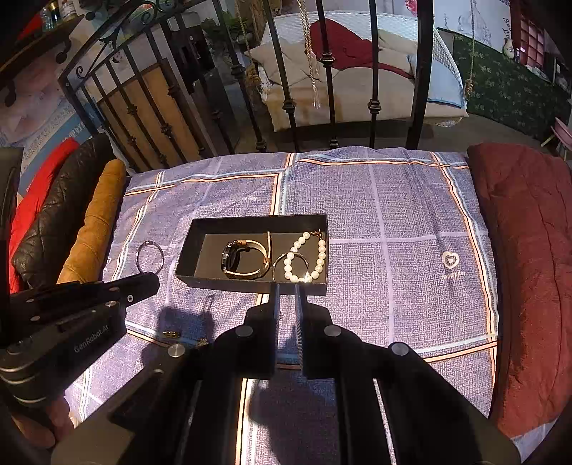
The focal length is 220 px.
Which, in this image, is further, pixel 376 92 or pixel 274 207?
pixel 376 92

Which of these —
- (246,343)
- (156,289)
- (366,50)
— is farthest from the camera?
(366,50)

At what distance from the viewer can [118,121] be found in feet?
2.00

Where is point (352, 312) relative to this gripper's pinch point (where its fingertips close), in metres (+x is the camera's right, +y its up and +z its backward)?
(0.079, -0.060, -0.113)

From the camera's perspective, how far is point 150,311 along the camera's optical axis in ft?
0.91

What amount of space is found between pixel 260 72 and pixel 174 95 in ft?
2.06

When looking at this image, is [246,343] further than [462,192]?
No

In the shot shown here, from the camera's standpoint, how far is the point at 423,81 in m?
0.35

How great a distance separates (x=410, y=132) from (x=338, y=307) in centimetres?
52.3

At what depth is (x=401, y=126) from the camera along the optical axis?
3.910ft

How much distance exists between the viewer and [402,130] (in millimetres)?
1172

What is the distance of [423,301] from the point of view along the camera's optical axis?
227 millimetres

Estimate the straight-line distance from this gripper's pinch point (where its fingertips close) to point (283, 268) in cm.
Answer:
16.2

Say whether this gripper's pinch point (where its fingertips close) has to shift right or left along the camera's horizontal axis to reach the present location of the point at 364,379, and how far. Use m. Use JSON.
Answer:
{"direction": "right", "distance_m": 0.024}

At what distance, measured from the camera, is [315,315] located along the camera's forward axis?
3.77 inches

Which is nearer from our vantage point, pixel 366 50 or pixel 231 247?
pixel 231 247

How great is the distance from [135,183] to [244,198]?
35.8 centimetres

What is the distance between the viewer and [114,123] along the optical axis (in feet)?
2.05

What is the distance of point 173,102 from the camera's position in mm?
552

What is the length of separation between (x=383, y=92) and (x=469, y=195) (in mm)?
825

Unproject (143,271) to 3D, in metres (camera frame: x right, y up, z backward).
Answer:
(-0.247, -0.070, -0.322)

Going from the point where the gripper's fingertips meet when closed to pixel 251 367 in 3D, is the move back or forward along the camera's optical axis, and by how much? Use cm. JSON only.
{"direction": "back", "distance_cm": 6.0}

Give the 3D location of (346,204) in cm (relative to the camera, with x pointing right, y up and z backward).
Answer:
(9.5, 4.2, -32.7)

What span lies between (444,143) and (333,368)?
1.55 m

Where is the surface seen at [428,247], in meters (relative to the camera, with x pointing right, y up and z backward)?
(0.200, -0.022, -0.260)

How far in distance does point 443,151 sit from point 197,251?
1411 millimetres

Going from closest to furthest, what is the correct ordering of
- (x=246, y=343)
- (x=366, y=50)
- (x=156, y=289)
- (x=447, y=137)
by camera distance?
(x=246, y=343) < (x=156, y=289) < (x=366, y=50) < (x=447, y=137)
